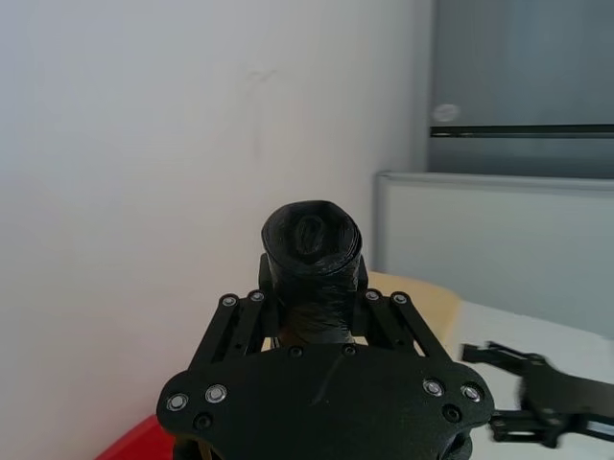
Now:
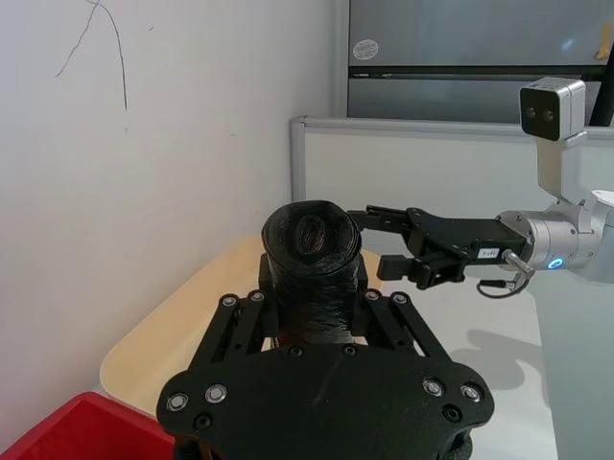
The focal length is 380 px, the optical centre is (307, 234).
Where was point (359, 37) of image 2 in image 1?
[440, 102]
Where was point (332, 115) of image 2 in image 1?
[415, 171]
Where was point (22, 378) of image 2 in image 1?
[174, 362]
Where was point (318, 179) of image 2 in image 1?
[400, 227]
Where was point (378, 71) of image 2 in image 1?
[458, 131]
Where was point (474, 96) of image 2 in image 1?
[554, 152]
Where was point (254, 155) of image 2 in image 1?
[346, 204]
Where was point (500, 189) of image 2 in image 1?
[580, 239]
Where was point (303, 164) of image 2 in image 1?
[388, 213]
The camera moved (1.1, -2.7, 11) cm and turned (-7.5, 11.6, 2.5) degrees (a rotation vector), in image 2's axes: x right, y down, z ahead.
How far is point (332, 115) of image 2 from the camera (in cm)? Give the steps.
Match in image 1: (415, 171)
Lens distortion: small
Corrected for the turn = (415, 171) rotated by (7.5, -11.6, -2.5) degrees = (333, 119)
Disparity in y = 119 - 115 = 4 px, too small to triangulate
Estimated depth: about 102.5 cm
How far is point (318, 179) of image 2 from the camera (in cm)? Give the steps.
Match in image 1: (400, 227)
Lens distortion: small
Corrected for the turn = (400, 227) rotated by (7.5, -11.6, -2.5) degrees = (320, 175)
Disparity in y = 175 - 179 = -4 px, too small to triangulate
Estimated depth: about 84.9 cm
